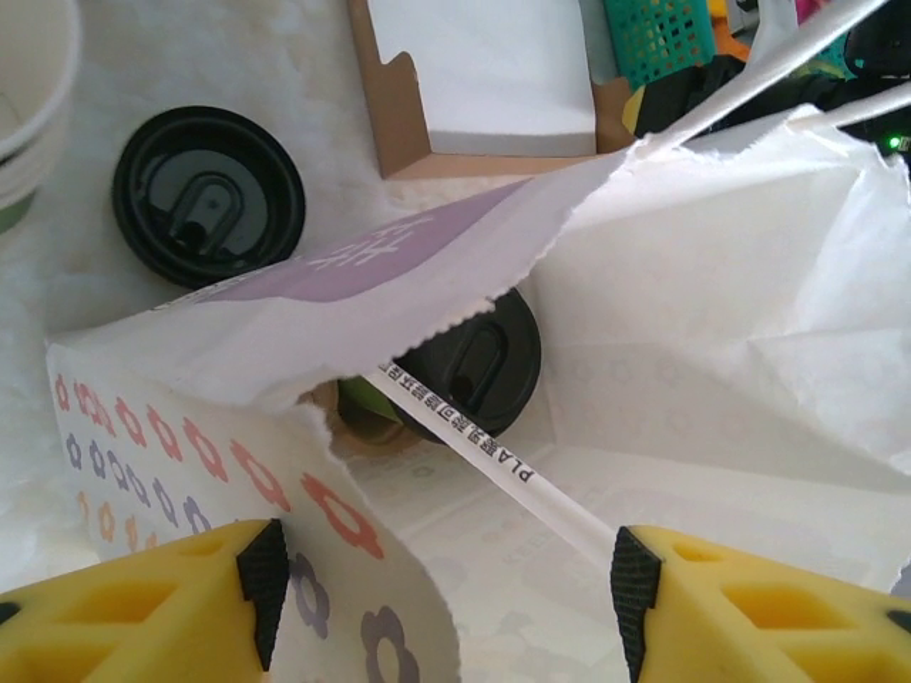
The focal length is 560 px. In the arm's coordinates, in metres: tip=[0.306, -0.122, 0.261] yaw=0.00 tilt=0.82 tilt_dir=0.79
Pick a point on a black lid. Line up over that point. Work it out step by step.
Black lid: at (207, 192)
Spot straight below the gripper: (163, 446)
Error right in the picture ≈ 0.009 m
Error up in the picture ≈ 0.130 m
Picture right, in the arm's axes = (cos(yaw), sin(yaw)) = (cos(0.00), sin(0.00)) = (1.000, 0.000)
Picture up, in the arm's axes = (-sin(yaw), cos(yaw)) = (0.000, 1.000)
Move = error right · picture right + error up · picture up = 0.009 · (1.000, 0.000) + 0.130 · (0.000, 1.000) = (0.009, 0.130) m
New position = tip + move = (0.306, -0.122) + (0.009, 0.130) = (0.315, 0.008) m
Distance to move = √(0.009² + 0.130²) = 0.130 m
Already lined up (within 0.02 m)? 0.130 ≥ 0.02, so no
